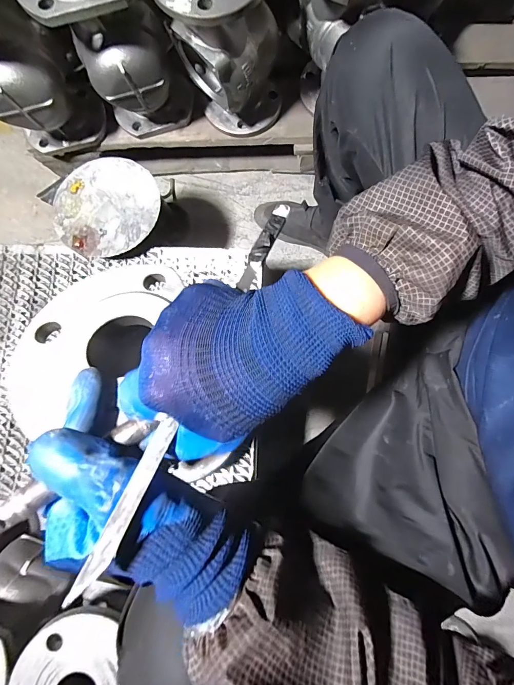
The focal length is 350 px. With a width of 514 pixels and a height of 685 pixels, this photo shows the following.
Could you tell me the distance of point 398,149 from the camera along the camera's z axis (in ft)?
1.043

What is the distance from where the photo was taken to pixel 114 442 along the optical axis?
0.234m

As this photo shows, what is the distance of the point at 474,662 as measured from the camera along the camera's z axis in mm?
251

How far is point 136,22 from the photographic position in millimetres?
459

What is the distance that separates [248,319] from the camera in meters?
0.200

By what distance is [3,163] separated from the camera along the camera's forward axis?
0.824 metres

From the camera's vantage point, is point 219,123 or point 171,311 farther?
point 219,123

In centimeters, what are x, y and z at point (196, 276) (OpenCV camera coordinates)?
(-9.5, -12.0, 57.8)

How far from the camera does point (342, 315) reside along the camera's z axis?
190 millimetres

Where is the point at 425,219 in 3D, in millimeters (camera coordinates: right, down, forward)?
(103, -76, 188)

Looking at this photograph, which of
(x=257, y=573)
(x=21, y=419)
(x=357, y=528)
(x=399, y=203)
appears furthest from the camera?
(x=357, y=528)

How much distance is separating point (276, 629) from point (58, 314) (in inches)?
10.46

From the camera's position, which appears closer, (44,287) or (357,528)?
(357,528)

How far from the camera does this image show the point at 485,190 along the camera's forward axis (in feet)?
0.634

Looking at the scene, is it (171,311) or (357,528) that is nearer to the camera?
(171,311)

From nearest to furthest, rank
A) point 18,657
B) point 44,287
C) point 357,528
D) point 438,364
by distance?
1. point 357,528
2. point 438,364
3. point 18,657
4. point 44,287

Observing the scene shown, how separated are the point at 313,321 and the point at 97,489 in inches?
5.70

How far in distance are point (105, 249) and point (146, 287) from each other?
28.8 cm

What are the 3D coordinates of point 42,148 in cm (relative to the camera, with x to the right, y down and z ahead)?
(-40.8, -38.5, 65.8)

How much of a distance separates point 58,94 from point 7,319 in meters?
0.374

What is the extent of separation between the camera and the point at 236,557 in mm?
246

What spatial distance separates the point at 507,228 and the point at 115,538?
0.291 metres

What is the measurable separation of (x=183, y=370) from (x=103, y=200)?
0.480 m
